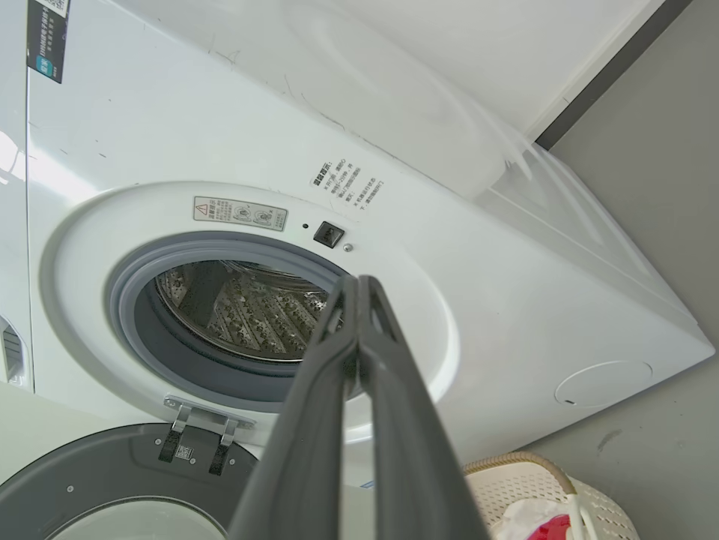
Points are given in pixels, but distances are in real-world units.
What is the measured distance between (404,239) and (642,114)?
659 mm

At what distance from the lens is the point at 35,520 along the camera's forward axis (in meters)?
0.435

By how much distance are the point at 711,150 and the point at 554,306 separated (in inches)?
17.05

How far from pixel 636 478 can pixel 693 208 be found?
389 millimetres

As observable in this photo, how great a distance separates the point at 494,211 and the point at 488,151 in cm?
18.4

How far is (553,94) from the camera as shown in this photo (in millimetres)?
795

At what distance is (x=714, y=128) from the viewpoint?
0.547 metres

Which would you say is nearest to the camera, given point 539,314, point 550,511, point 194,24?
point 194,24

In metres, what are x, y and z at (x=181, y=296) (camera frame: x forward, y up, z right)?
(0.593, -0.042, -0.289)

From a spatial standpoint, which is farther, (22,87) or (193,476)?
(193,476)

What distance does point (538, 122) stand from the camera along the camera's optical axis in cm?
83.5

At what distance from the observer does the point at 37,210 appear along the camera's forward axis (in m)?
0.313

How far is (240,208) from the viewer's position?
323 millimetres

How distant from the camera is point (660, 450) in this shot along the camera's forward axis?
1.500ft

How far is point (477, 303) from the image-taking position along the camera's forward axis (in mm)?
368

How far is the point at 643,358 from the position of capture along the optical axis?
1.402 ft

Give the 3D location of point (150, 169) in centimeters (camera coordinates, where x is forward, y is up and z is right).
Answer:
(28.0, 7.8, -16.2)

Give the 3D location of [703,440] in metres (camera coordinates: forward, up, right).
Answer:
(0.421, -0.199, 0.401)

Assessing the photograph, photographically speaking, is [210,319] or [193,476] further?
[210,319]

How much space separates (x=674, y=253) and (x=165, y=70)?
0.667 meters

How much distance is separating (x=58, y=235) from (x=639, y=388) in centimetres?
68.3

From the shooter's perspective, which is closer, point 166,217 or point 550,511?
point 166,217

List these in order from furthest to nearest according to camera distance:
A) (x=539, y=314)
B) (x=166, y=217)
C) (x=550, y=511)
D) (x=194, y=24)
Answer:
(x=550, y=511), (x=539, y=314), (x=166, y=217), (x=194, y=24)
